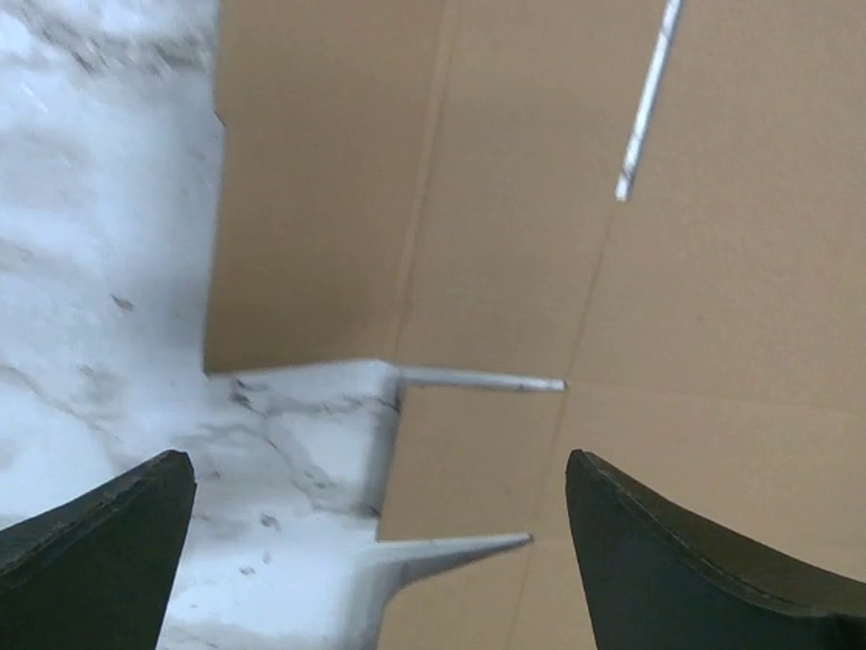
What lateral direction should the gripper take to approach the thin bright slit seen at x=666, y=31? right
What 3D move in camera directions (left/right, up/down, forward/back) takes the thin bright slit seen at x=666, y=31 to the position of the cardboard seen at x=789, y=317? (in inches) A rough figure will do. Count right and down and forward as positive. 2, 3, 2
